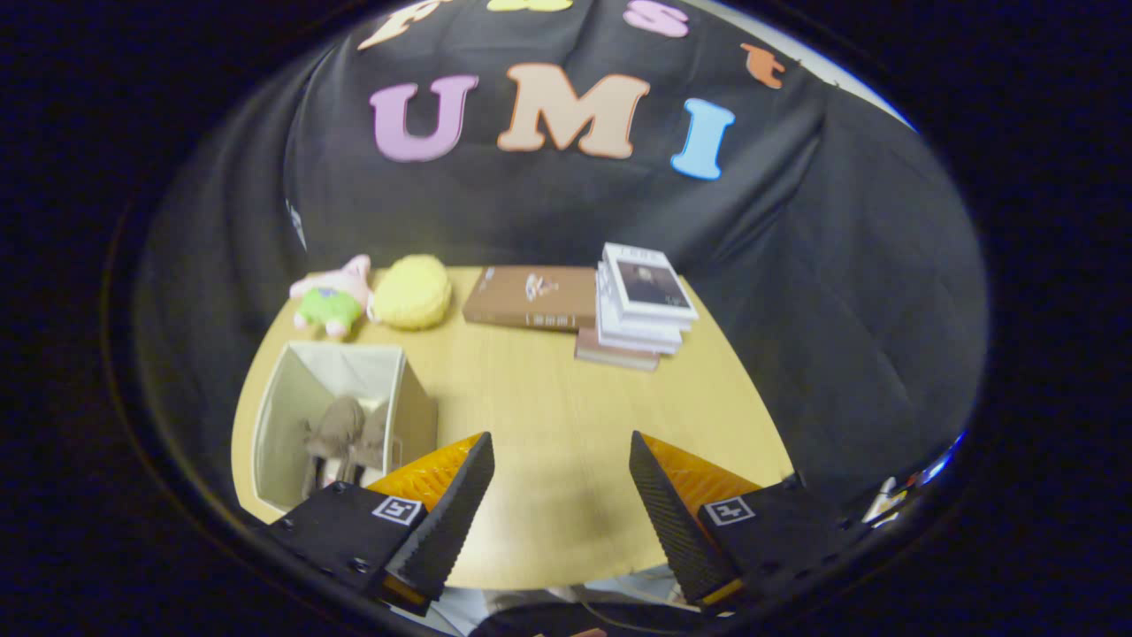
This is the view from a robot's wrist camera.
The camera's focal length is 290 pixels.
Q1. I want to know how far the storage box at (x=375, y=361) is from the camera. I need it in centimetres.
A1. 29.8 cm, roughly.

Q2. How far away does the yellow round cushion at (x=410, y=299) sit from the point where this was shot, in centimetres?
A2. Looks like 47.1 cm.

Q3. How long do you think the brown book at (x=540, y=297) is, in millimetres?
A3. 262 mm.

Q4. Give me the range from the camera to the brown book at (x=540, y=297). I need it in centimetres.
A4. About 57.5 cm.

